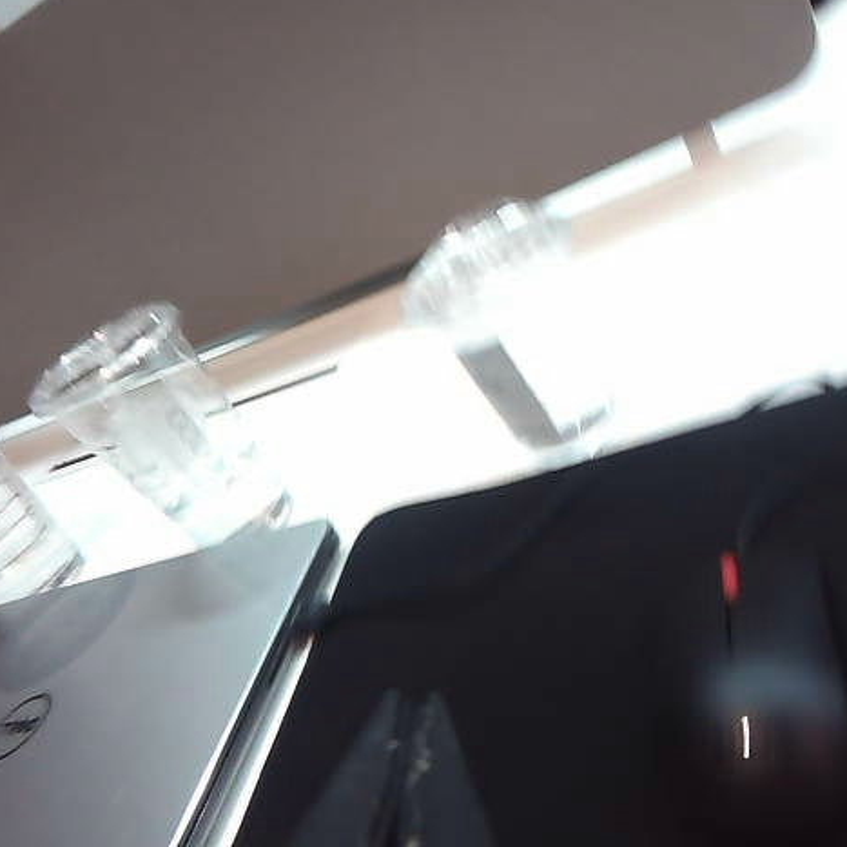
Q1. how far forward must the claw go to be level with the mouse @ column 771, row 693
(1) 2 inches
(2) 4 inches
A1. 2

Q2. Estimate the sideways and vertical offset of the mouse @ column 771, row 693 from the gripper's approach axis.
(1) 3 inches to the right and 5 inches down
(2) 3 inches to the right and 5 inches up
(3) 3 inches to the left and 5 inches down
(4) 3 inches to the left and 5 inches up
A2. 1

